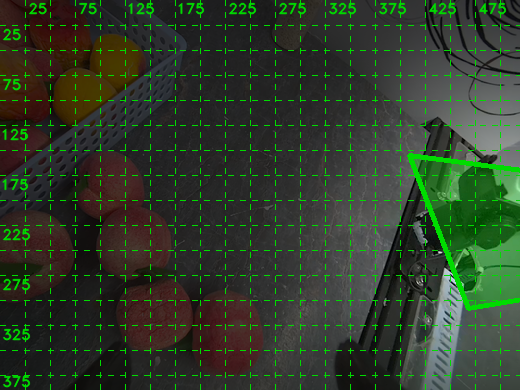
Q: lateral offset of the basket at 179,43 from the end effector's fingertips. 6.7 centimetres to the left, approximately.
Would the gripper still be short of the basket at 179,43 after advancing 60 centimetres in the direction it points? Nope
